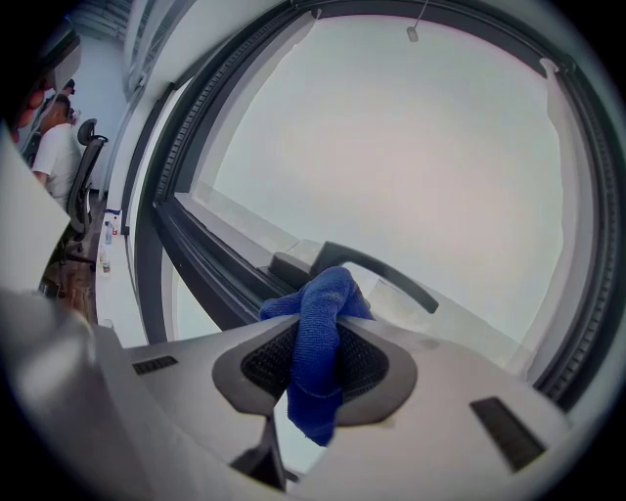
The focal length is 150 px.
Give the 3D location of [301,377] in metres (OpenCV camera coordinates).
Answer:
(-0.009, 0.084, 0.076)

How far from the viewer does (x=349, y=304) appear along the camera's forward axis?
108 millimetres

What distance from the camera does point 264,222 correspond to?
0.216 metres

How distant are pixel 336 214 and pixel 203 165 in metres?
0.357

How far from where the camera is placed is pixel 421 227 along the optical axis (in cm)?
14.2

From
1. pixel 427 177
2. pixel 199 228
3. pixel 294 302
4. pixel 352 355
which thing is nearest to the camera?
pixel 352 355

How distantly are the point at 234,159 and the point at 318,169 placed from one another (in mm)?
187

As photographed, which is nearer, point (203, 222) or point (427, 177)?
point (427, 177)

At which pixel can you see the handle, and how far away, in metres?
(383, 271), 0.127 metres

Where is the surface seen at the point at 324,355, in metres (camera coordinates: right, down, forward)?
(0.005, 0.070, 0.082)

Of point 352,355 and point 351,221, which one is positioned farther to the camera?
point 351,221

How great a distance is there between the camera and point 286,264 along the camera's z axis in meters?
0.157

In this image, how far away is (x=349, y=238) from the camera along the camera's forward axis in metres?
0.171

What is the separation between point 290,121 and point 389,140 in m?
0.159

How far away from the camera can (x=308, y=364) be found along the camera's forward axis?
79 mm

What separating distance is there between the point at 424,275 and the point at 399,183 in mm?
107

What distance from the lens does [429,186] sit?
0.136 metres

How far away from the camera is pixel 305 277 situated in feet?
0.487
